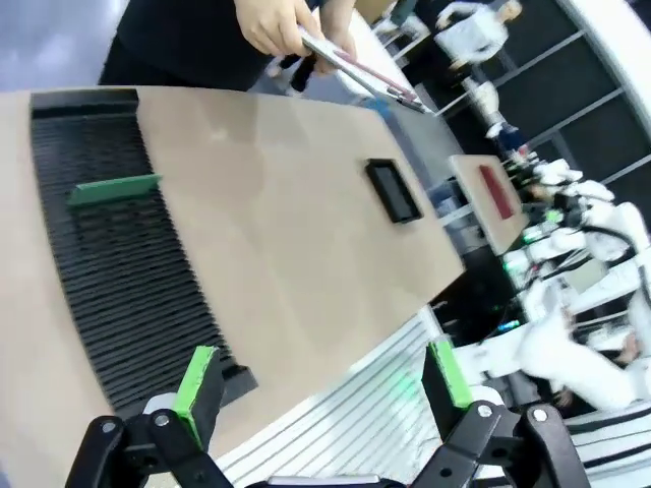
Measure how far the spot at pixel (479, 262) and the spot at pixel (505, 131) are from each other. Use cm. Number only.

253.8

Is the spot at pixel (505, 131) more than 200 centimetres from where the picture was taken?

Yep.

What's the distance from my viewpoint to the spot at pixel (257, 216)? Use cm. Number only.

62.7

